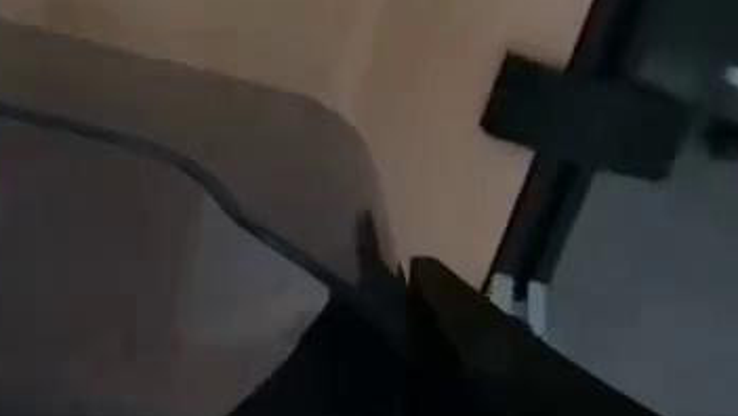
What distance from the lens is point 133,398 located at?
0.238 m

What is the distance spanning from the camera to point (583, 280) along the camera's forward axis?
24.8 centimetres

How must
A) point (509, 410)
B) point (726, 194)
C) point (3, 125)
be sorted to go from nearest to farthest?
point (509, 410), point (3, 125), point (726, 194)

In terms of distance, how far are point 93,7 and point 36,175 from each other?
0.183 ft

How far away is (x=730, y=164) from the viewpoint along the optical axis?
0.780 ft

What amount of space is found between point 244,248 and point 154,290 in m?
0.034

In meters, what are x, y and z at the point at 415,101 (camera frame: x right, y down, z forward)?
(0.014, -0.034, 0.216)

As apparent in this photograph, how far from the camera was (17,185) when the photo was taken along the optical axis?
0.682 feet

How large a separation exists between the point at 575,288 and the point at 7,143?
19.6 cm

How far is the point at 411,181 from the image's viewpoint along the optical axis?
0.742 feet

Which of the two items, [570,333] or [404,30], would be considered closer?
[404,30]

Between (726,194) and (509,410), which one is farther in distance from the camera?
(726,194)

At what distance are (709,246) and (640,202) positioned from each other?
35 millimetres

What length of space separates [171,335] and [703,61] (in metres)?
0.198

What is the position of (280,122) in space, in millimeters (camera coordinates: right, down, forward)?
(-28, -27, 210)

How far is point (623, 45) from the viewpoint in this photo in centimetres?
21.5

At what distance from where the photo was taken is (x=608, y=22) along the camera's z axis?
21.2 centimetres

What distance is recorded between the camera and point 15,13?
0.624ft

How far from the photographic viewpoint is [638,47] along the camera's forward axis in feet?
0.710

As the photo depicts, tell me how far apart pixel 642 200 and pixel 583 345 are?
6.0 cm

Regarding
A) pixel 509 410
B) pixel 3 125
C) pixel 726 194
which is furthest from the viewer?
pixel 726 194

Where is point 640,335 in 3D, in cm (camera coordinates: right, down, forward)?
(10.2, 4.8, 26.2)

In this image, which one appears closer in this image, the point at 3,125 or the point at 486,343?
the point at 486,343
